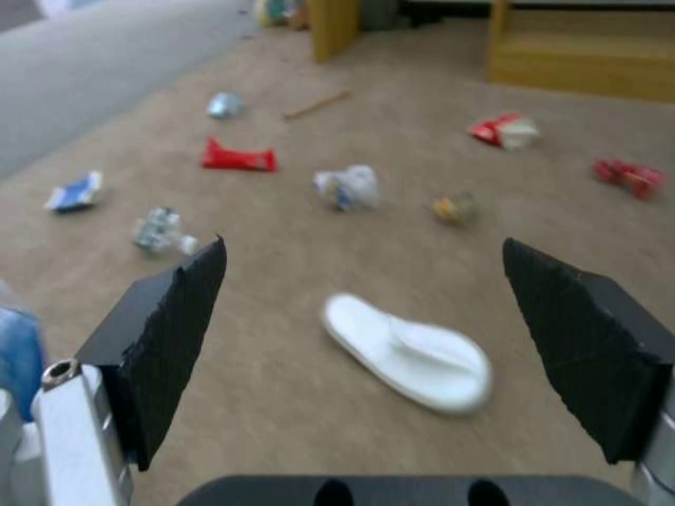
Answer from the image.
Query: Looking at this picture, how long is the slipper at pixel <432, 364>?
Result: approx. 25.6 centimeters
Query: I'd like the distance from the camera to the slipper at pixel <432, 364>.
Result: approx. 49.9 centimeters
